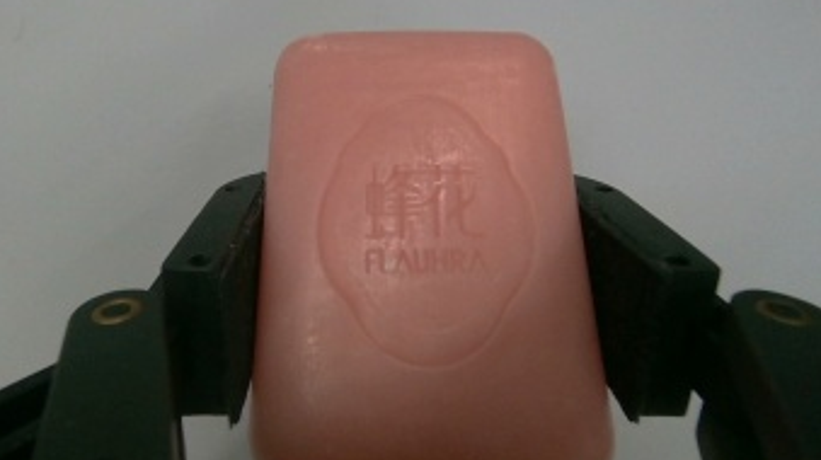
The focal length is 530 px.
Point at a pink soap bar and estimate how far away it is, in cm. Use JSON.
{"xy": [429, 364], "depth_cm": 6.6}
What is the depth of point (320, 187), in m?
0.074
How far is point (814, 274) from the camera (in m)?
0.129
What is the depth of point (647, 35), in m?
0.159
